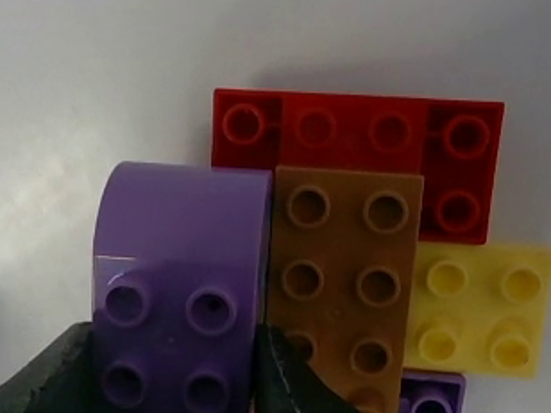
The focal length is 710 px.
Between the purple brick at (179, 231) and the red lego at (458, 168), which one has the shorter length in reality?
the red lego

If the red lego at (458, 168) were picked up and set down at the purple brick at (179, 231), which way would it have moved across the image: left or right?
left

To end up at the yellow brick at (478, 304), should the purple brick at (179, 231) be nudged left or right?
right

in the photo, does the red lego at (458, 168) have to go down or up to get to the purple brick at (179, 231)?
down

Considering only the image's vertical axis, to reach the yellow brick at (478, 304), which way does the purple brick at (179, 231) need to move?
down

